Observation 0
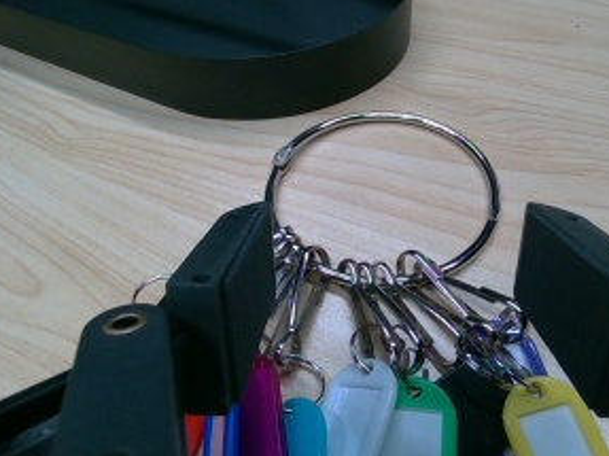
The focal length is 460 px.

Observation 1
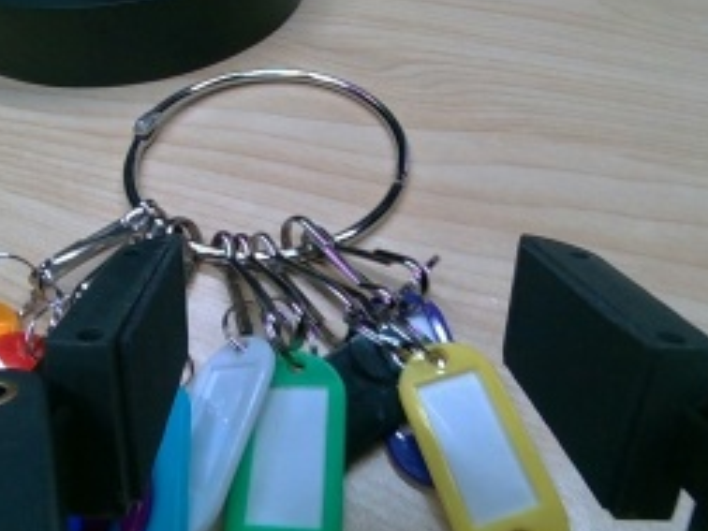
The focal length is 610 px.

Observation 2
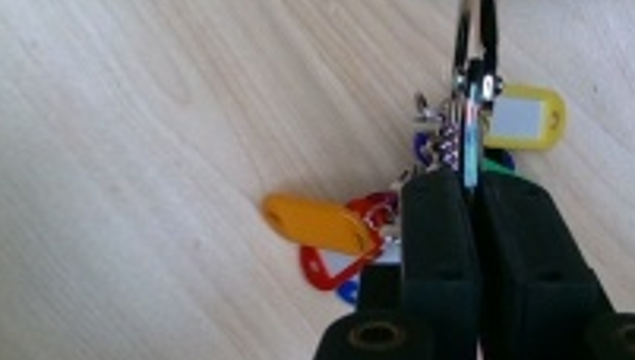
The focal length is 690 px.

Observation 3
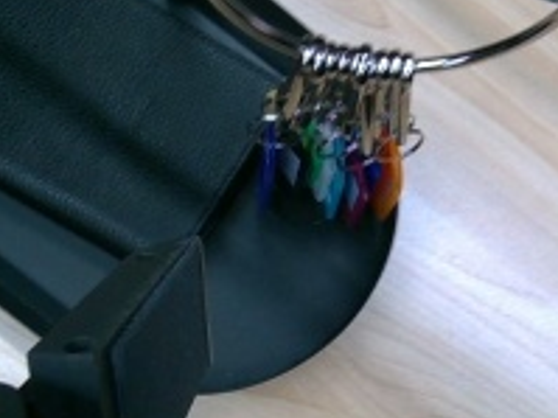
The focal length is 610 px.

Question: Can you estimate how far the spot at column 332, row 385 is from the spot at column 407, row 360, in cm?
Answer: 3.4 centimetres

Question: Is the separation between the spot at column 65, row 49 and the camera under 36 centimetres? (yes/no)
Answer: yes

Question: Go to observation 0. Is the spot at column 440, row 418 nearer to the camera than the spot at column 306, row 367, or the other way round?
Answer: the spot at column 440, row 418

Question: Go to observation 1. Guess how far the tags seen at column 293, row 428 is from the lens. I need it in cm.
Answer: 12.2 centimetres

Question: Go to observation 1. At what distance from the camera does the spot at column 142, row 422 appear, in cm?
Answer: 7.1 centimetres

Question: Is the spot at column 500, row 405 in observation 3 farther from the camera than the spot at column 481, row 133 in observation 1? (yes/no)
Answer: yes

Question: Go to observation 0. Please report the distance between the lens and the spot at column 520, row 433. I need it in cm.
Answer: 10.3 centimetres

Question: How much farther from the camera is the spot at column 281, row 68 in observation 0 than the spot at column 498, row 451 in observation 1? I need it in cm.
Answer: 6.5 centimetres

